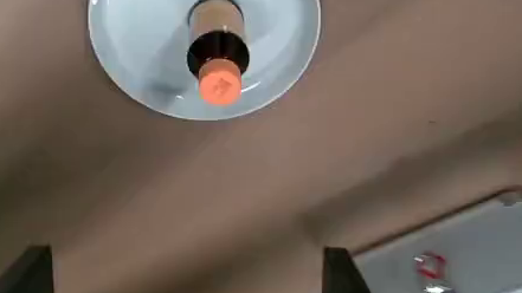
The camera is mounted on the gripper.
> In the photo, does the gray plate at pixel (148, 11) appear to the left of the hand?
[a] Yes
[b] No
[a] Yes
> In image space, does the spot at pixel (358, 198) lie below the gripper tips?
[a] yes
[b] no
[b] no
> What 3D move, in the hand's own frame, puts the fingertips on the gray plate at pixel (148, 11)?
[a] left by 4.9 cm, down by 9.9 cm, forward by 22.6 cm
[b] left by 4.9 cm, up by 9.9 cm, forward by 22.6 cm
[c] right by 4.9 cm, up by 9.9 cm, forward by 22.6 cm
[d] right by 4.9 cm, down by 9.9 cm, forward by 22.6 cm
[b] left by 4.9 cm, up by 9.9 cm, forward by 22.6 cm
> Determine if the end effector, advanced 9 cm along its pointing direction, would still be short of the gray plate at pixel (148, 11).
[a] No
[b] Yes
[b] Yes
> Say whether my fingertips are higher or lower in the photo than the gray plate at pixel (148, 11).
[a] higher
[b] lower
[b] lower
